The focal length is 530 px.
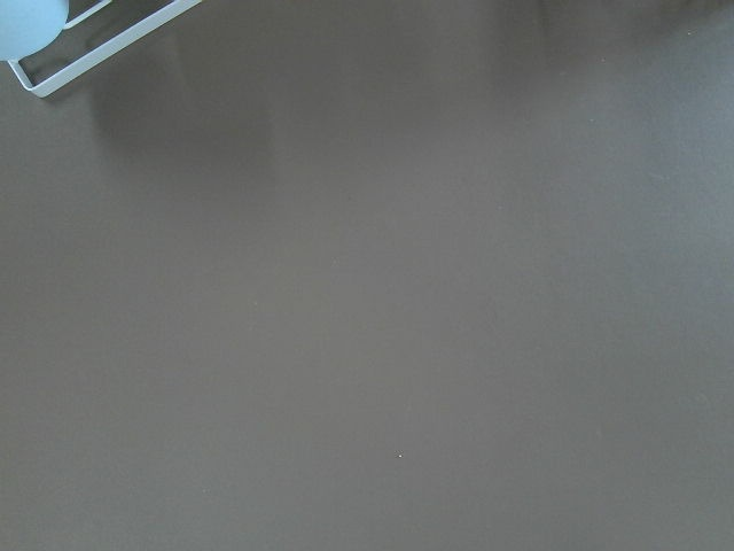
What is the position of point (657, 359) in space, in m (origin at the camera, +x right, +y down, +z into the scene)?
(0.208, 0.058, 0.382)

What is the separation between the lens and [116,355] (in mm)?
366

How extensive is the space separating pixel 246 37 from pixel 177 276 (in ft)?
0.56

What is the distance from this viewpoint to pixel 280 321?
37.1cm

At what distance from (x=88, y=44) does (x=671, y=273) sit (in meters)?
0.44

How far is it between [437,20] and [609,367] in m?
0.28

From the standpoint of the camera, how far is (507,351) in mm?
378

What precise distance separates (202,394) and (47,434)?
0.356ft

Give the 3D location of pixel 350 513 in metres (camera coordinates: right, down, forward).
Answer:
(-0.012, 0.164, 0.373)

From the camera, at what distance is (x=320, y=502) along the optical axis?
1.220ft

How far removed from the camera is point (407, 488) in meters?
0.37

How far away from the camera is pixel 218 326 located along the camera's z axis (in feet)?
1.21

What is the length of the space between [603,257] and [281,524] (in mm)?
294

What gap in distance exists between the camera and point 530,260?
37.8 cm

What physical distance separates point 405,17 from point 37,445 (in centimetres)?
39.0

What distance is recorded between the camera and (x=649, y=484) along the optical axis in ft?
1.25

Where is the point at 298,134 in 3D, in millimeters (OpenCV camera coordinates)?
(-48, -100, 371)

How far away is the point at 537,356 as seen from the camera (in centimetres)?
37.8
